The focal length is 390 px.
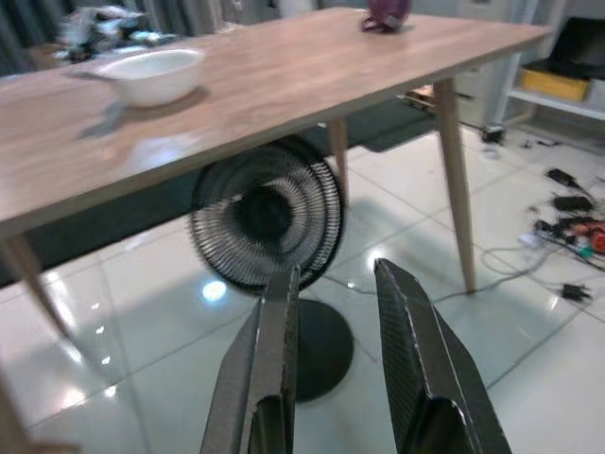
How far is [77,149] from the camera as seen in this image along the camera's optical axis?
0.500 m

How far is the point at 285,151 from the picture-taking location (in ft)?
2.475

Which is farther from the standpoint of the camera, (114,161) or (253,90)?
(253,90)

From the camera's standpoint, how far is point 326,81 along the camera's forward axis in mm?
613

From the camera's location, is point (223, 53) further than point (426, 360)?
Yes

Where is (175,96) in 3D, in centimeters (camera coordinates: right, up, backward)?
(-19.3, 19.3, -56.4)

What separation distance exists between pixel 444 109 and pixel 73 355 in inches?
46.54

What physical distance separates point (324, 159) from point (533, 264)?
32.46 inches

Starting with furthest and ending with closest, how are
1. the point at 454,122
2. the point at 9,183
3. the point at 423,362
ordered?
the point at 454,122, the point at 9,183, the point at 423,362

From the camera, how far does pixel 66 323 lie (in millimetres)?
1208

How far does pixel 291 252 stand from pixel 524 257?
2.728 feet

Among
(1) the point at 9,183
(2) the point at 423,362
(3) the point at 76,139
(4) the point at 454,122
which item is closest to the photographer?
(2) the point at 423,362

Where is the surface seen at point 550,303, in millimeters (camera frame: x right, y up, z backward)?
(683, -214, -1065)

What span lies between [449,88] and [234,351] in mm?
804

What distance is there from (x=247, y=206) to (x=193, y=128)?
0.909 feet

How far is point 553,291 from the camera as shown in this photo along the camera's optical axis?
3.588ft

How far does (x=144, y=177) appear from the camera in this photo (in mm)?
423

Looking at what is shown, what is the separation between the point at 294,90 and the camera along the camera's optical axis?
1.950 ft

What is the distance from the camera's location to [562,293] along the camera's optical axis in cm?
108.4

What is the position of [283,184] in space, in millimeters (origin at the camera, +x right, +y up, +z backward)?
(-46, 84, -778)

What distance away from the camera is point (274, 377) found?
64mm

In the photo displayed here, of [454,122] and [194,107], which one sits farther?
[454,122]

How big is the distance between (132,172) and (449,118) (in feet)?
2.089
